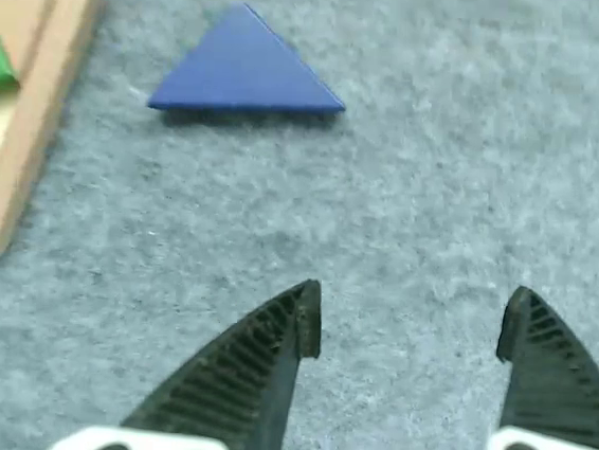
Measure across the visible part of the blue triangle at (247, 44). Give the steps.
Physical size ≈ 3.5 cm
Endpoints: (246, 110), (249, 7)
Size in pixels = √((249 - 246)² + (110 - 7)²) = 103 px
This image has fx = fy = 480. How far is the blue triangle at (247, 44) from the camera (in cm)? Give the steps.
Distance from the camera = focal length · physical size / size in pixels = 480 · 3.5 / 103 = 16.3 cm
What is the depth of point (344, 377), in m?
0.173
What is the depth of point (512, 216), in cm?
17.5
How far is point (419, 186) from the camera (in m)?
0.172
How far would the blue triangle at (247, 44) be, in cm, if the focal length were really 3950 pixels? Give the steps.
Distance from the camera = focal length · physical size / size in pixels = 3950 · 3.5 / 103 = 134.2 cm
